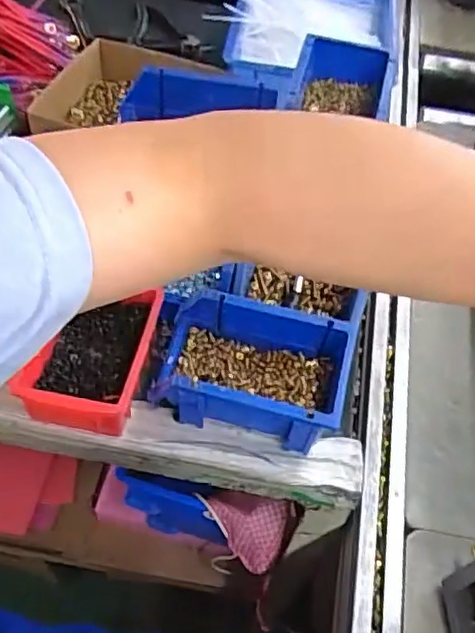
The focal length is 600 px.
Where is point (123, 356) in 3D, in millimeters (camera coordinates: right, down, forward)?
(-105, 39, 550)

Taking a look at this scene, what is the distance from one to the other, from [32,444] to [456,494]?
1.279 feet

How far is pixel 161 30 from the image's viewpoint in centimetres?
93.0

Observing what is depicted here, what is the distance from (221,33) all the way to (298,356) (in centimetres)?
50.4

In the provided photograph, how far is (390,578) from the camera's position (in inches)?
19.14

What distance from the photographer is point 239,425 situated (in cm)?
53.0

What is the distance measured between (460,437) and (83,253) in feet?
1.52

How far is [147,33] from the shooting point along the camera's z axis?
896 mm

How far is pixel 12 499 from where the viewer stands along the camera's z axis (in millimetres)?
849

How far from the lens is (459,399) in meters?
0.60

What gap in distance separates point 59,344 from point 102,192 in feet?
1.13

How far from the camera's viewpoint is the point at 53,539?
799 millimetres

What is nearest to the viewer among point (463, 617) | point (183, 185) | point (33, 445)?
point (183, 185)

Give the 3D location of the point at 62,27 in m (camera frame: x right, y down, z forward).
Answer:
(-0.246, -0.396, 0.907)

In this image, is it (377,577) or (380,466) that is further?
(380,466)

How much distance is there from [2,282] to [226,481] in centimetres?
35.3

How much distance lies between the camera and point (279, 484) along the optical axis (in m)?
0.51

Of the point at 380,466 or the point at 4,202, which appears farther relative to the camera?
the point at 380,466

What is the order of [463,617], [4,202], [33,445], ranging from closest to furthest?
[4,202], [463,617], [33,445]

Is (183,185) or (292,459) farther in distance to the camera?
(292,459)

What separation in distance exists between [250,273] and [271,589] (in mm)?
462

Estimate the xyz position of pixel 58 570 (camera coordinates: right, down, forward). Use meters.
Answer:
(-0.348, 0.493, 1.090)

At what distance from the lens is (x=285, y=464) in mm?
511
